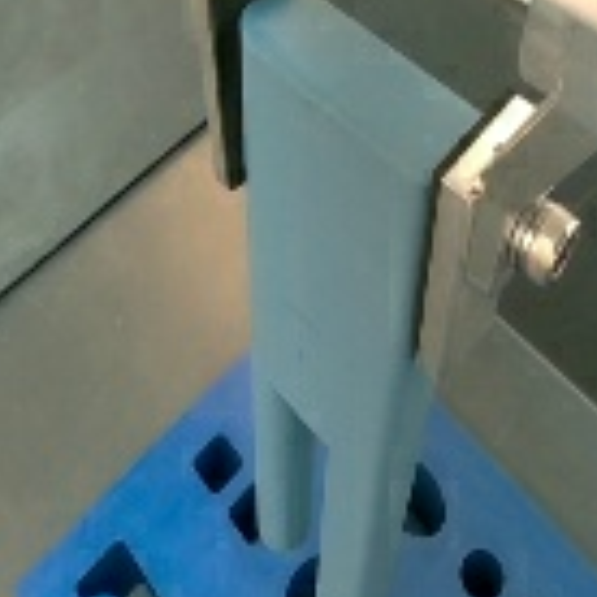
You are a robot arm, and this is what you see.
**How far is the spot near <330, 348> from me, looking through this camera? Give it in inches. Number only.**
5.8

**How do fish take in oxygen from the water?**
Most fish take in oxygen from the water through their gills.

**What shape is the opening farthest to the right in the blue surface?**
Round

**Identify the one closer to the camera: the spot at pixel <274, 257> or the spot at pixel <2, 460>.**
spot at pixel <274, 257>

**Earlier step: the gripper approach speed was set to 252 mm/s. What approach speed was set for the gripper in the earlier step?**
252 mm/s

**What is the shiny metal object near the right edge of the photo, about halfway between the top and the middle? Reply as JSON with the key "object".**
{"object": "screw"}

**Is the spot at pixel <335, 413> out past 3 inches from the camera? Yes or no?**
yes

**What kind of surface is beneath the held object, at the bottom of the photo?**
It is a blue surface with holes of different shapes in it.

